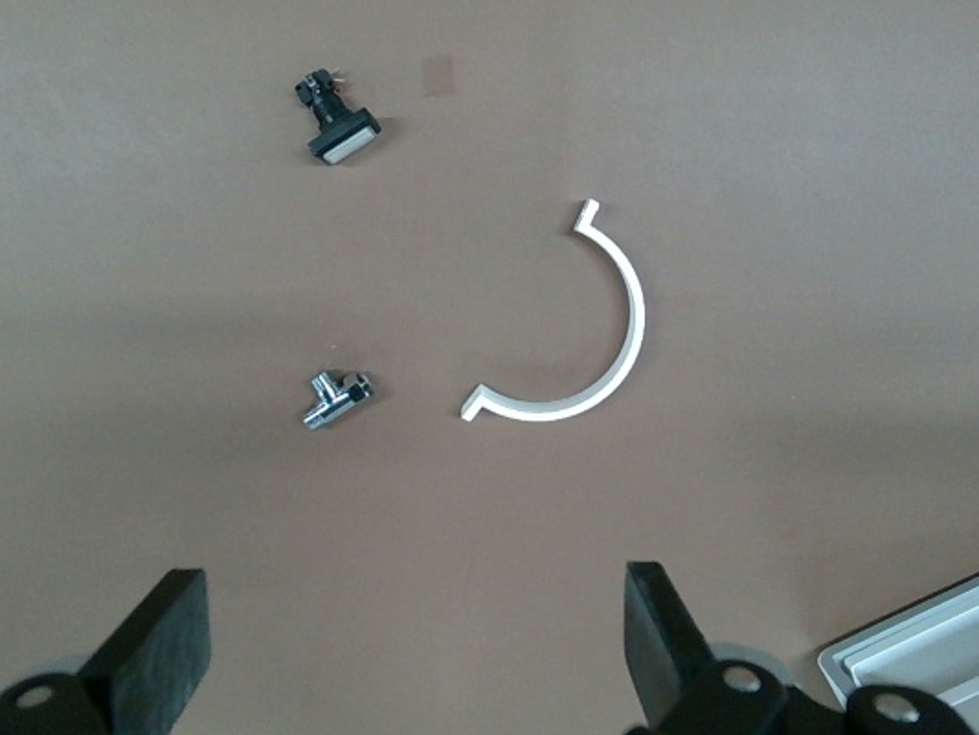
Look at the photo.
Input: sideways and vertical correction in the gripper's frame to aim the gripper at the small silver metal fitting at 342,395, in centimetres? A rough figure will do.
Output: 9 centimetres left / 4 centimetres down.
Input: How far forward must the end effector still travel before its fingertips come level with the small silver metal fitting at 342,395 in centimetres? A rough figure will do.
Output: 39 centimetres.
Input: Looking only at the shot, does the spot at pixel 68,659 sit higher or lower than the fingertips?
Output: Lower.
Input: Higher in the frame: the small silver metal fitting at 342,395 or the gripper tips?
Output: The small silver metal fitting at 342,395.
